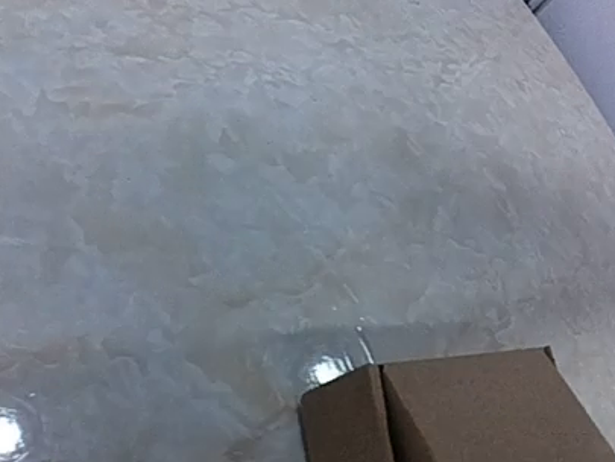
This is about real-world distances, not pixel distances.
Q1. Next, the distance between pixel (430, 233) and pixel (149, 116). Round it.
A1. 19 cm

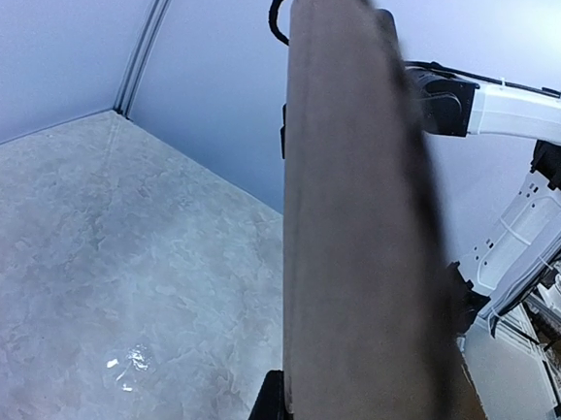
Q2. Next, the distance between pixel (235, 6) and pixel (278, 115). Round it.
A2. 25 cm

